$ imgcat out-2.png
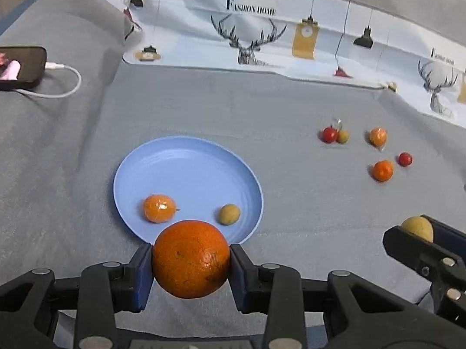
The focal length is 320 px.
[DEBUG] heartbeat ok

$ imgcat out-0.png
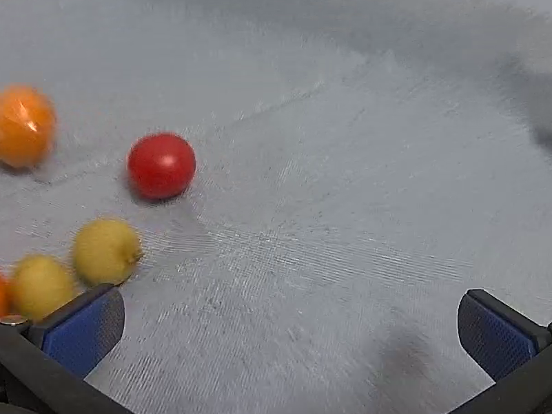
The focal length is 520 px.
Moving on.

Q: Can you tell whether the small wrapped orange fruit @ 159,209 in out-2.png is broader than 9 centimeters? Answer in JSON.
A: {"value": false}
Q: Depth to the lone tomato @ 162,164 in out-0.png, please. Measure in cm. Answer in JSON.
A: {"value_cm": 21.3}
